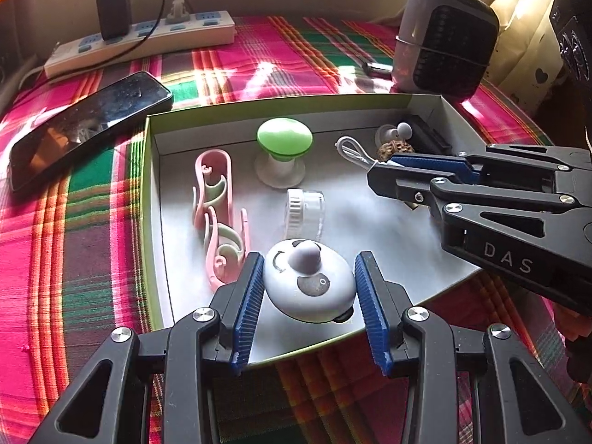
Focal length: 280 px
Against the round white gadget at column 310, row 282, in depth from the camera, the phone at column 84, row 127 is farther.
With the round white gadget as reference, camera depth of the power strip: farther.
Which way the round white gadget moves to reach the power strip, left or right in the image: left.
